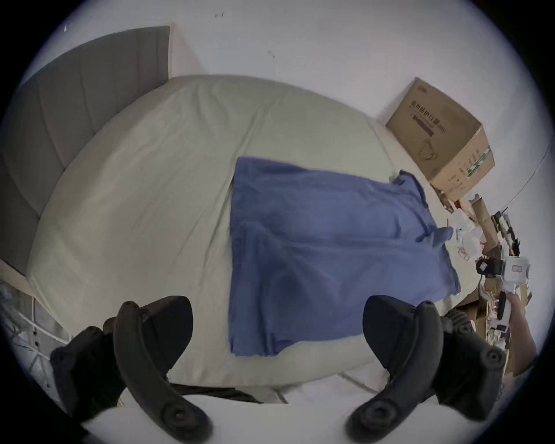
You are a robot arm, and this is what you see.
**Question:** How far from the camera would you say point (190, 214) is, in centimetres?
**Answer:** 22.2 centimetres

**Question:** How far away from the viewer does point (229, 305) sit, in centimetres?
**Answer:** 17.8 centimetres

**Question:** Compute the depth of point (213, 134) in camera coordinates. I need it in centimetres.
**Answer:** 32.7 centimetres

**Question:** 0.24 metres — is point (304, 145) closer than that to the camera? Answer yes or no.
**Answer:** no

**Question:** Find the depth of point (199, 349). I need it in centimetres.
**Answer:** 14.0 centimetres

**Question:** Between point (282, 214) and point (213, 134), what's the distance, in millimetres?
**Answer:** 256 millimetres

